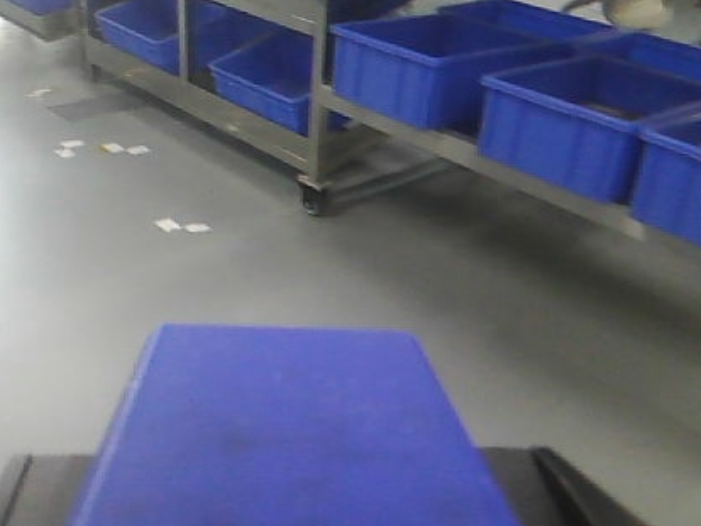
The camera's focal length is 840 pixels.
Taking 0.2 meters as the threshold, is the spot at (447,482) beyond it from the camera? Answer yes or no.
No.
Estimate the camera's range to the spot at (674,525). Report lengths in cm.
153.7
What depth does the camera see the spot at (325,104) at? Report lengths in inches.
88.2
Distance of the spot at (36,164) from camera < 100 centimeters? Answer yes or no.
No.
